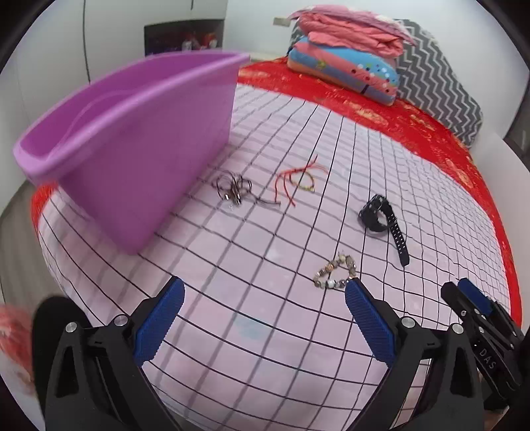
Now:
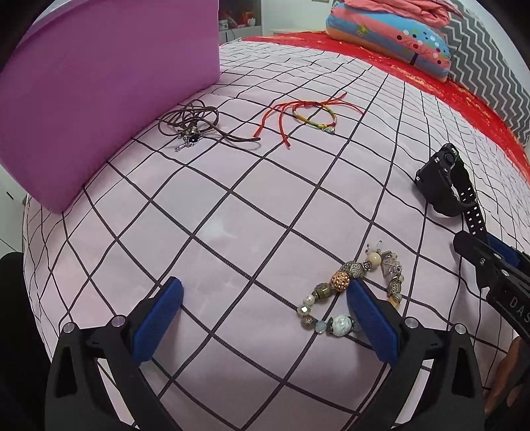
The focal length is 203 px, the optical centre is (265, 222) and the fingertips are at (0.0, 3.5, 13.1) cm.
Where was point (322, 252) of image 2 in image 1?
[320, 257]
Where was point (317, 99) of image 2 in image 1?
[301, 164]
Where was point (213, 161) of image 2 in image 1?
[259, 217]
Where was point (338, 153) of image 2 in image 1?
[319, 206]
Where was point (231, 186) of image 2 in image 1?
[274, 232]
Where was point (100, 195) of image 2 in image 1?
[185, 241]
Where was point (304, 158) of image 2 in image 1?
[303, 212]
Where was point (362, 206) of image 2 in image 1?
[333, 234]
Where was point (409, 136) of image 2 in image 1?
[357, 184]
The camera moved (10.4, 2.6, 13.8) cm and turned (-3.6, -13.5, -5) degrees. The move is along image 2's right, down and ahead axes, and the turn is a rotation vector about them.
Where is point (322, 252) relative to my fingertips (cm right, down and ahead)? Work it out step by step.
Match in image 1: (320, 257)
Lens distortion: small
Without the rotation = (320, 257) rotated by (3.6, 13.5, 5) degrees = (372, 254)
Parallax in x = 372 - 322 = 50 px
Pixels from centre = 372 - 265 = 107 px
Depth = (focal length * move right - pixels from centre * move ahead) / parallax = (203 * 10.4 - 107 * 13.8) / 50 = (2111.2 - 1476.6) / 50 = 634.6 / 50 = 12.7 cm
Right of the camera ≈ 3.7 cm
Down from the camera ≈ 2.0 cm
From the fingertips = (right, down, depth) - fingertips = (3.7, 2.0, 12.7) - (0.0, 3.5, 13.1) = (3.7, -1.5, -0.4) cm
Would closing now pinch that exact spot? maybe
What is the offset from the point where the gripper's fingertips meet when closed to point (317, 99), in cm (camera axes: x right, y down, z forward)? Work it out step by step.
Match in image 1: (301, 164)
Lens distortion: too large to triangulate
Estimated depth ≈ 21.1 cm
Right of the camera ≈ 6.4 cm
Down from the camera ≈ -15.1 cm
From the fingertips = (right, down, depth) - fingertips = (6.4, -15.1, 21.1) - (0.0, 3.5, 13.1) = (6.4, -18.6, 8.0) cm
Would closing now pinch that exact spot? no
